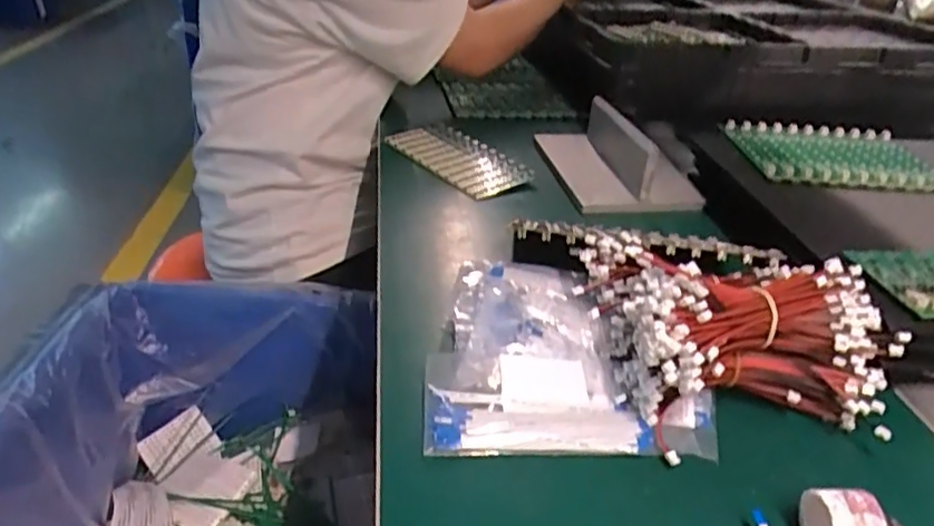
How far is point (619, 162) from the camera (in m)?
0.704
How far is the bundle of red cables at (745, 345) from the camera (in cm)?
42.8
